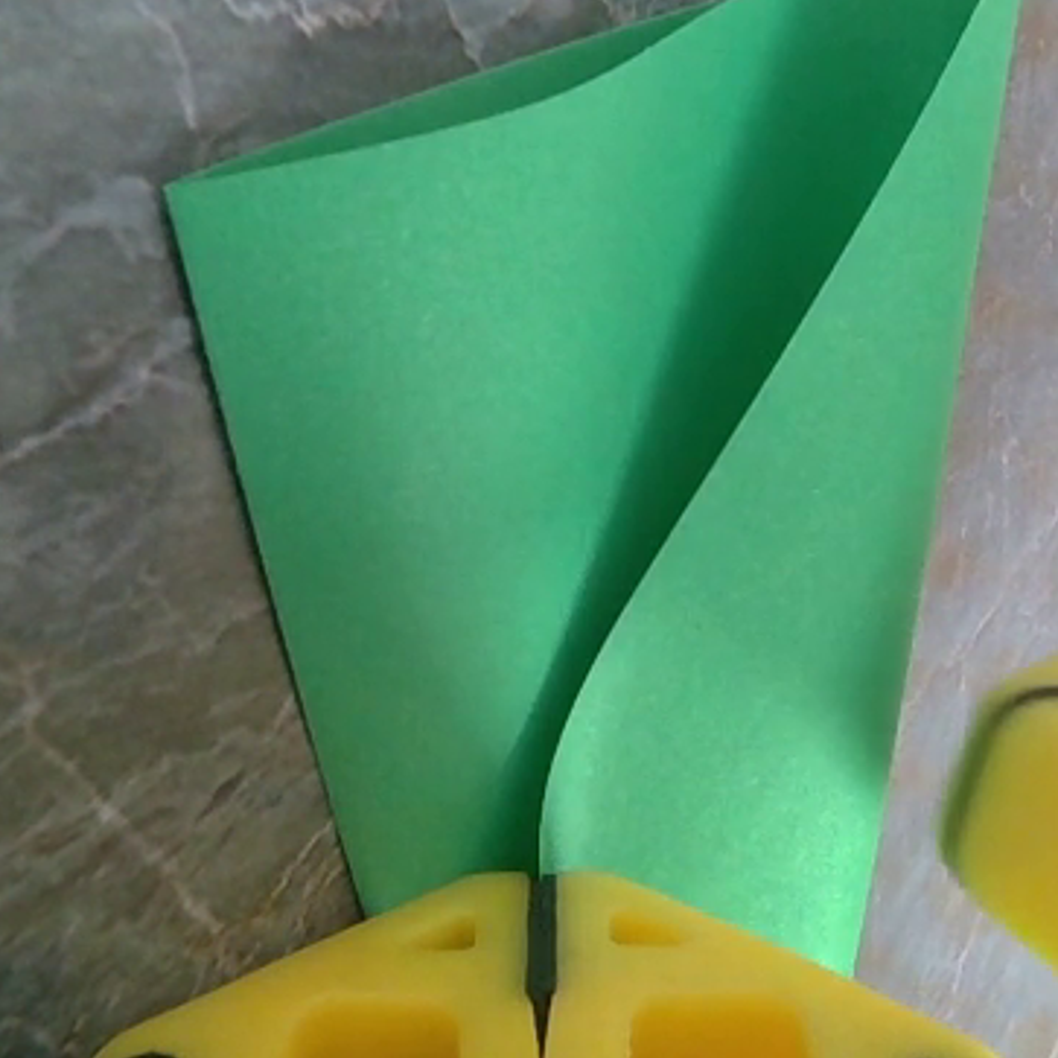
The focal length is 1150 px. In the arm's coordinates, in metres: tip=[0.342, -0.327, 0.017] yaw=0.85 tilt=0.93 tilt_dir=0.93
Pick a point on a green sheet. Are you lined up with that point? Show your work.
Green sheet: at (581, 330)
Going straight down, the gripper lands at: (495, 908)
Offset right in the picture ≈ 0.007 m
Offset up in the picture ≈ 0.048 m
Picture right, in the arm's axes = (cos(yaw), sin(yaw)) = (cos(0.85), sin(0.85)) = (0.660, 0.751)
Picture up, in the arm's axes = (-sin(yaw), cos(yaw)) = (-0.751, 0.660)
Move = offset right × picture right + offset up × picture up = 0.007 × (0.660, 0.751) + 0.048 × (-0.751, 0.660) = (-0.031, 0.037) m
Target = tip + move = (0.342, -0.327) + (-0.031, 0.037) = (0.311, -0.290) m
Length of the move = √((-0.031)² + 0.037²) = 0.048 m
Lined up (within 0.02 m)? 0.048 ≥ 0.02, so no
